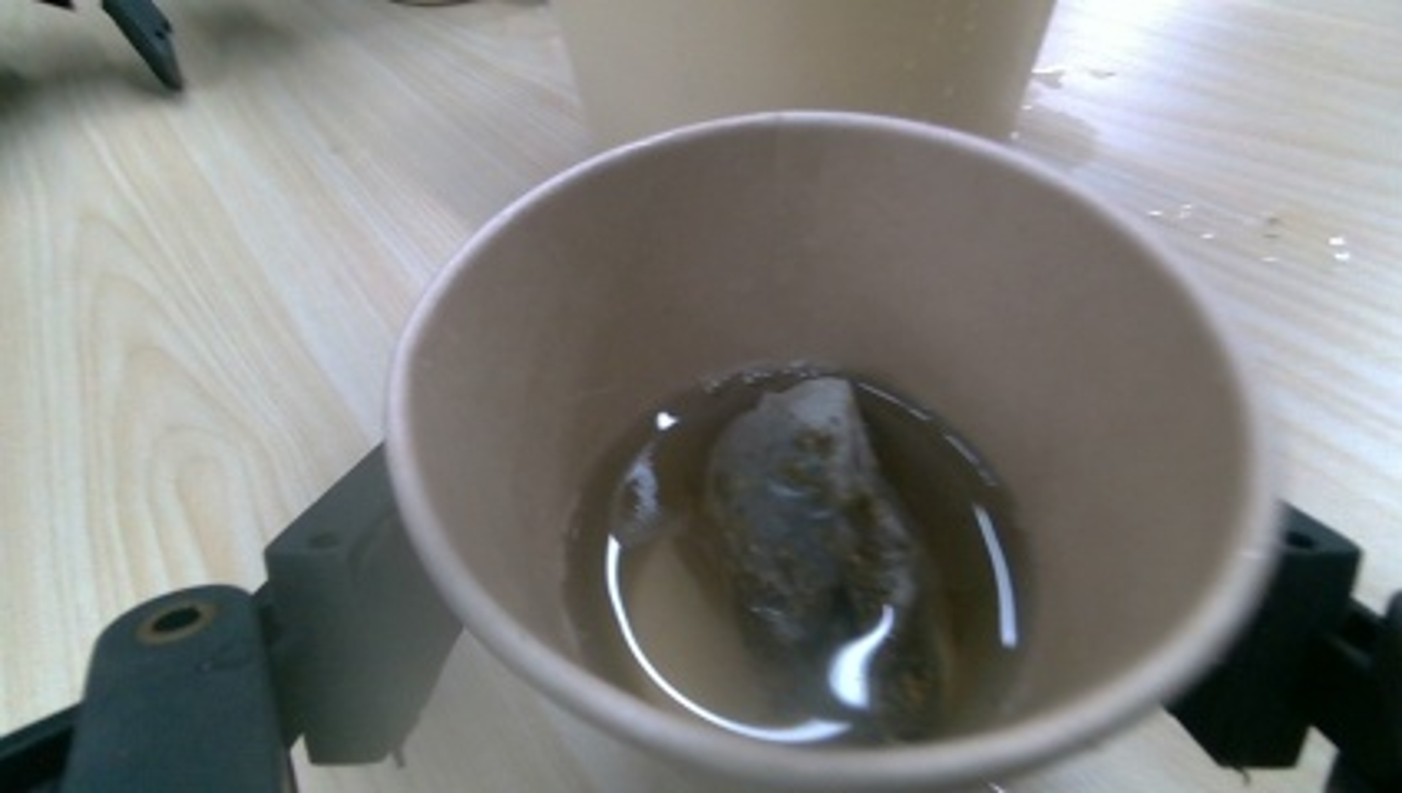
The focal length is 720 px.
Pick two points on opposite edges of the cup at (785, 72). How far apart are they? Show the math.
Physical size ≈ 12.0 cm
Opposite edges: (577, 72), (1026, 72)
Size in pixels = 1026 - 577 = 449 px
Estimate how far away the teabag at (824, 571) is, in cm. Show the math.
Physical size ≈ 2.1 cm
Opposite edges: (736, 601), (918, 540)
Size in pixels = sqrt((918 - 736)^2 + (601 - 540)^2) = 192 px
Depth = focal length * physical size / size in pixels = 720 * 2.1 / 192 = 7.9 cm
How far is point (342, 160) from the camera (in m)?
0.249
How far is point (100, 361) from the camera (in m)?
0.192
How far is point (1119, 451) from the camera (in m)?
0.065
